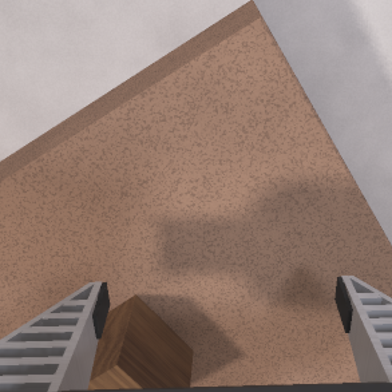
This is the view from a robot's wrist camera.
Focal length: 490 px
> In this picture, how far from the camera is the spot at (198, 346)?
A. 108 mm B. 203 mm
B. 203 mm
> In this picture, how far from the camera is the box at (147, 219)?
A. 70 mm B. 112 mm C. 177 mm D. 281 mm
C. 177 mm
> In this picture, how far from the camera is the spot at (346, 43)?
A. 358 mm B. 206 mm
B. 206 mm
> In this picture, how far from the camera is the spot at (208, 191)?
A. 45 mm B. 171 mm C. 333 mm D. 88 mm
B. 171 mm
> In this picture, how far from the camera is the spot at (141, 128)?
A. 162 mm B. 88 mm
A. 162 mm
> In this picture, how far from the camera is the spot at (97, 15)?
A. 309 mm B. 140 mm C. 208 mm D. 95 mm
C. 208 mm
